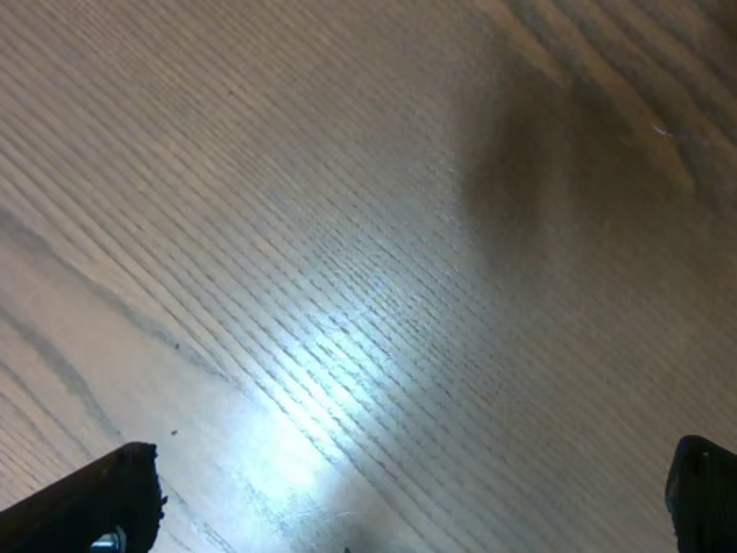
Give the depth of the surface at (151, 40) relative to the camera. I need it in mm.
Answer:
226 millimetres.
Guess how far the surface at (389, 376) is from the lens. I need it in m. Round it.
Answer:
It's about 0.22 metres away.
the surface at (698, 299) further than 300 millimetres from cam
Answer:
no
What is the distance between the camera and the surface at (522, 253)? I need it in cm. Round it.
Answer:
20 centimetres, roughly.
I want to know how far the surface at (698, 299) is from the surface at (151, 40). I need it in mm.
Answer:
That's roughly 241 millimetres.
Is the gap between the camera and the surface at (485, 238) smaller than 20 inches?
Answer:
yes
